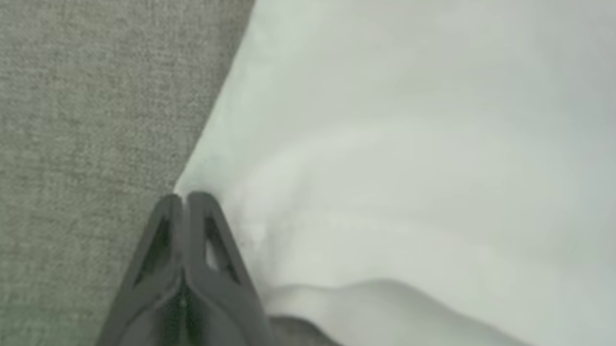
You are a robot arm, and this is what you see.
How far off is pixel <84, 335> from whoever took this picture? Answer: Approximately 7.6 centimetres
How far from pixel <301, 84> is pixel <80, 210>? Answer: Approximately 5.2 centimetres
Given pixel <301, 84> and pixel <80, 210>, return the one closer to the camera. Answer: Pixel <80, 210>
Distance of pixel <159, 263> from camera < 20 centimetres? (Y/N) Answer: Y
